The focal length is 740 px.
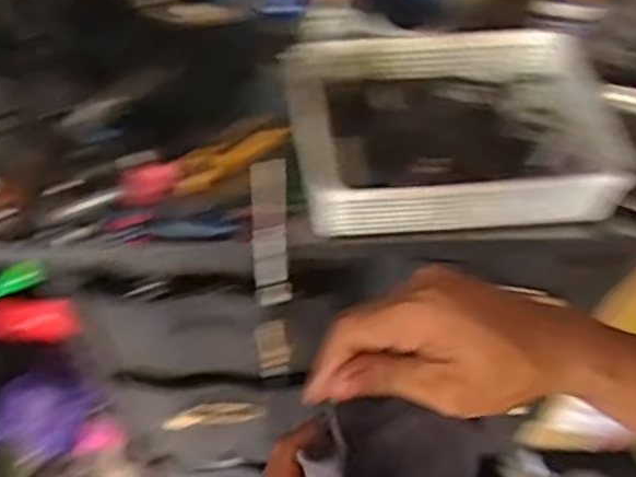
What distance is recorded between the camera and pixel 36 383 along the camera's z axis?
49.07 inches

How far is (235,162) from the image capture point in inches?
33.23

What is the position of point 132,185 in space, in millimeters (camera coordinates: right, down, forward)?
(-210, -60, 838)

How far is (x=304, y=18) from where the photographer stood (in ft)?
2.974

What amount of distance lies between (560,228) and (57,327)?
906 millimetres

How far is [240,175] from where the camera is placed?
0.852 meters

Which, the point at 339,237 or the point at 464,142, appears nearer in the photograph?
the point at 339,237

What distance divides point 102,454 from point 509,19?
1099mm

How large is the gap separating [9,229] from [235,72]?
1.151 ft

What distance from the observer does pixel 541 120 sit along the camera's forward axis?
0.917 meters

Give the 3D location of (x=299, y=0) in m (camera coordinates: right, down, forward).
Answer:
(-0.023, -0.296, 0.939)

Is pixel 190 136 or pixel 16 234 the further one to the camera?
pixel 190 136

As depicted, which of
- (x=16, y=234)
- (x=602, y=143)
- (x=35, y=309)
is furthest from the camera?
(x=35, y=309)

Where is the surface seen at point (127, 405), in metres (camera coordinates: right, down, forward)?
(-0.313, 0.273, 1.201)

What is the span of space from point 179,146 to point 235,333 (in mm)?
233

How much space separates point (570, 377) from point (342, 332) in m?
0.120

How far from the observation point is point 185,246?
2.636ft

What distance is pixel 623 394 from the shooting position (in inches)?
15.69

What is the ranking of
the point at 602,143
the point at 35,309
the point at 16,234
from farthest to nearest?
the point at 35,309, the point at 602,143, the point at 16,234

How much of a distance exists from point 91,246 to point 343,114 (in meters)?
0.328

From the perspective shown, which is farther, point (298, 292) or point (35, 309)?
point (35, 309)

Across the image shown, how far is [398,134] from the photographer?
35.08 inches

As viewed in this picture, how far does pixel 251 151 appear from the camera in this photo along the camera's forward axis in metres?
0.846
